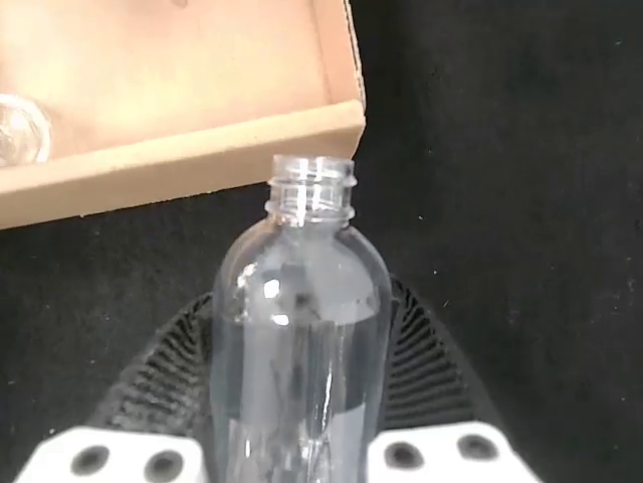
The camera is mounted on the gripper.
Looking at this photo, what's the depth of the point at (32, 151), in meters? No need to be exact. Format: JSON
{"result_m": 0.17}
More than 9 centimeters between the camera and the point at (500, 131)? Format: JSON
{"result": true}
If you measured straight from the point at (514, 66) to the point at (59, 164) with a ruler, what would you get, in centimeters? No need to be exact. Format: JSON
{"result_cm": 16}
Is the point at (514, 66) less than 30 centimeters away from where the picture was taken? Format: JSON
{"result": true}
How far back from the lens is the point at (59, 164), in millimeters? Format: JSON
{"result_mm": 123}
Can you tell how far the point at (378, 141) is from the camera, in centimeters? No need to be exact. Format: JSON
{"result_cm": 18}
